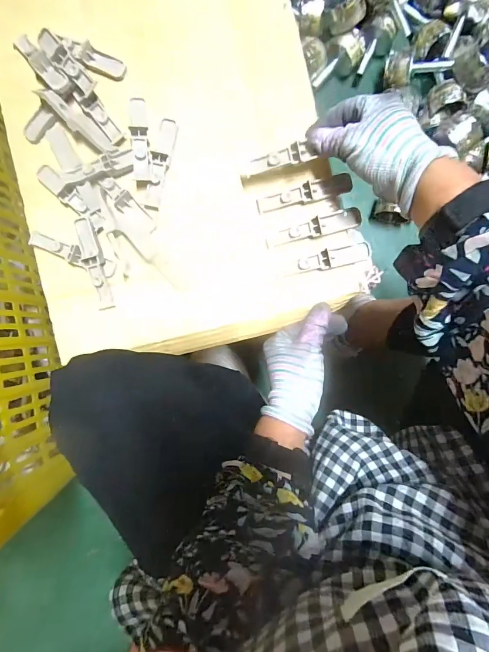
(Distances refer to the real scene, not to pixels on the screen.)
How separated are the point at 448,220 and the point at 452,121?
0.410 m

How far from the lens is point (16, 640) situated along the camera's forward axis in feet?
2.529

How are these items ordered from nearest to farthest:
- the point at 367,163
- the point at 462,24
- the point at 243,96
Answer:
the point at 367,163 → the point at 243,96 → the point at 462,24

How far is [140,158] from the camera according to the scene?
37.7 centimetres

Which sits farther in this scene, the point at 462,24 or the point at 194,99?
the point at 462,24

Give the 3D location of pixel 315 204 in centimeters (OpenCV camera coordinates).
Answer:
(7.6, -12.9, 37.2)

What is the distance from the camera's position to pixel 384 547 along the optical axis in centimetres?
28.9

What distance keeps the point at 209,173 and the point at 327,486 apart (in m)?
0.357

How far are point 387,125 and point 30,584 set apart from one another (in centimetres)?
110.6

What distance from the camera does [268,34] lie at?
373 mm

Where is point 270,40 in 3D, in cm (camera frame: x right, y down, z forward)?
(2.8, -30.6, 37.3)

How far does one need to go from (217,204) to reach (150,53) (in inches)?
7.45

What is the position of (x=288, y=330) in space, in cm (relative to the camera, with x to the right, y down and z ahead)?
(4.8, 0.5, 37.9)

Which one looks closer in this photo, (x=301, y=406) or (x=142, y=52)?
(x=301, y=406)

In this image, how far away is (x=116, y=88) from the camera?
388mm

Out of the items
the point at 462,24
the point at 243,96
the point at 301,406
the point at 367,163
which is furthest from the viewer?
the point at 462,24

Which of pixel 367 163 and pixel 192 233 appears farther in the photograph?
pixel 192 233

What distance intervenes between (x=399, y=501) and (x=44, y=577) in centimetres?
90.4

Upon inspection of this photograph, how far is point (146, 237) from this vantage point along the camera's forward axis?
15.02 inches

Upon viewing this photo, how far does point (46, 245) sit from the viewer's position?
1.271 feet

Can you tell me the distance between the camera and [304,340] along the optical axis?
353 mm

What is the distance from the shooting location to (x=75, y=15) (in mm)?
399

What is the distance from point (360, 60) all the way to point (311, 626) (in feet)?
2.570
